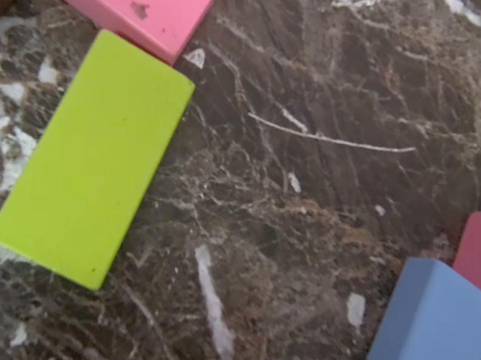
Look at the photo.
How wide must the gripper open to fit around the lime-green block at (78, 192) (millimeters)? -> 30 mm
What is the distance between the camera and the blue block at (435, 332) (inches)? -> 5.0 in
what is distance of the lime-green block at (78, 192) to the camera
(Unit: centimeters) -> 10.5 cm
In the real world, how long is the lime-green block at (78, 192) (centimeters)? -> 5.9 cm
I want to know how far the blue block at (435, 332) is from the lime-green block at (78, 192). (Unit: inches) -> 4.6 in
